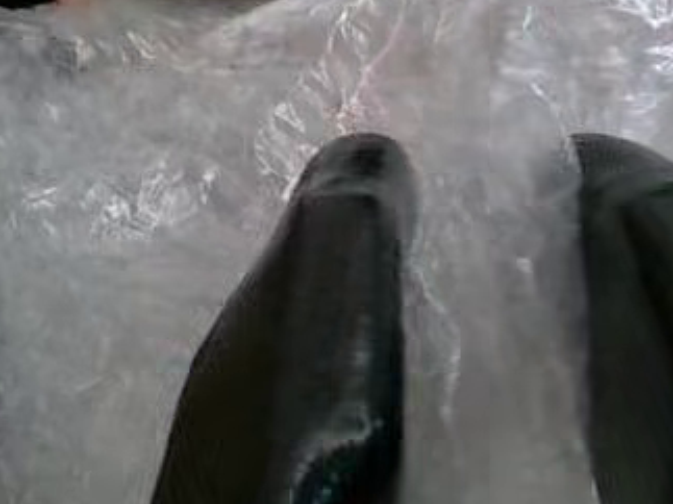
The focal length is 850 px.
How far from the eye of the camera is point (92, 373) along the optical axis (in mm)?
109

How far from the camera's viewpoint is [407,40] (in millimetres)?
120

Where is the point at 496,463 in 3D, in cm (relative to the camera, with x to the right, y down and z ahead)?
(1.7, 2.2, 8.9)

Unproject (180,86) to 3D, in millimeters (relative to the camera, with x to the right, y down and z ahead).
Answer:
(-24, -25, 131)

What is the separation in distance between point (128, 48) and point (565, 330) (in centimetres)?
8.6

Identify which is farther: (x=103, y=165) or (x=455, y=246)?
(x=103, y=165)

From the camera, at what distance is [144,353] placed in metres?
0.109

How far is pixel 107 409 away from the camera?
107mm

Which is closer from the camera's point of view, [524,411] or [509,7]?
[524,411]

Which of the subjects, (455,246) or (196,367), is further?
(455,246)

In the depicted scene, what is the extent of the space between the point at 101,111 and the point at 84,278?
0.029 metres

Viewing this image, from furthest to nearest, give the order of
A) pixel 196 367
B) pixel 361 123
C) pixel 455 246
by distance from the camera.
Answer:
1. pixel 361 123
2. pixel 455 246
3. pixel 196 367

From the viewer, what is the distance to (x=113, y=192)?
0.121 metres

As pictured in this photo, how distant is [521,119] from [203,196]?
0.152ft

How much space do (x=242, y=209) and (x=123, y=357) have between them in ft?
0.083

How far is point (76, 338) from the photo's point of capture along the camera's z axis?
112mm

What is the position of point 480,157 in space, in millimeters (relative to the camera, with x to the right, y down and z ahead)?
(17, -11, 100)

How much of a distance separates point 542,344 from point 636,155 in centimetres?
2.1

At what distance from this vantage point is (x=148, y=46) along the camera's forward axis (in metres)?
0.135

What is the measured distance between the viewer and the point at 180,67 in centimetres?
13.3

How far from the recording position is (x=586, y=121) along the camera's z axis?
10.3cm

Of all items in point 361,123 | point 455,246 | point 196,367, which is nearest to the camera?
point 196,367
